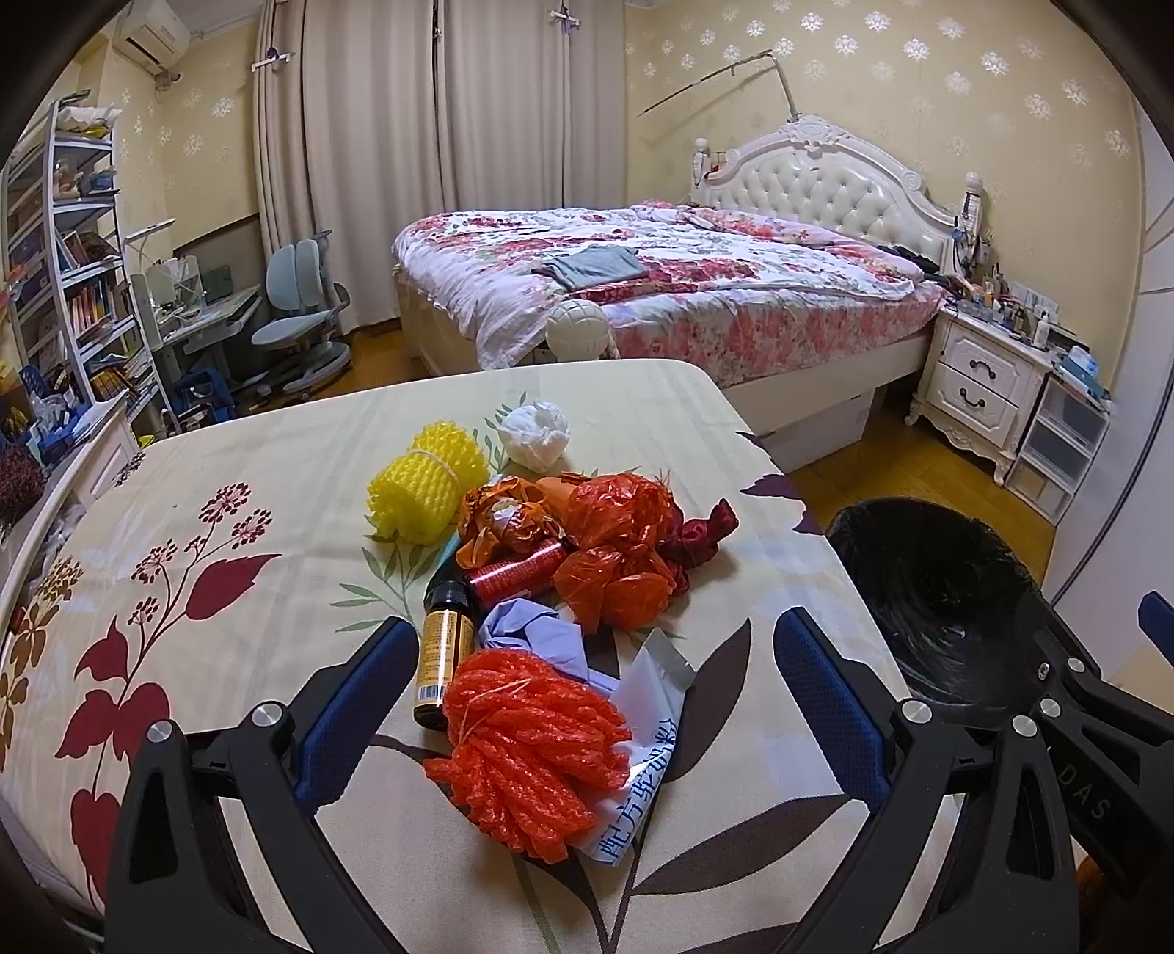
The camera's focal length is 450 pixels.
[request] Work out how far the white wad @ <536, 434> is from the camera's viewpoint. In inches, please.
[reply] Estimated at 11.3in.
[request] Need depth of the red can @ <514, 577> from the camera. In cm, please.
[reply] Estimated at 21.0cm.
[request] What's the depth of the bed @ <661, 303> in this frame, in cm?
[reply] Depth: 72.6cm.
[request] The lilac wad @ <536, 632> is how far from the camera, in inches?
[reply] It's 7.4in away.
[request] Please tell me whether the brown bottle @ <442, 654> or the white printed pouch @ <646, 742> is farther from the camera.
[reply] Looks like the brown bottle.
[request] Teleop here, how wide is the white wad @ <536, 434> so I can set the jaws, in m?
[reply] 0.047m wide.
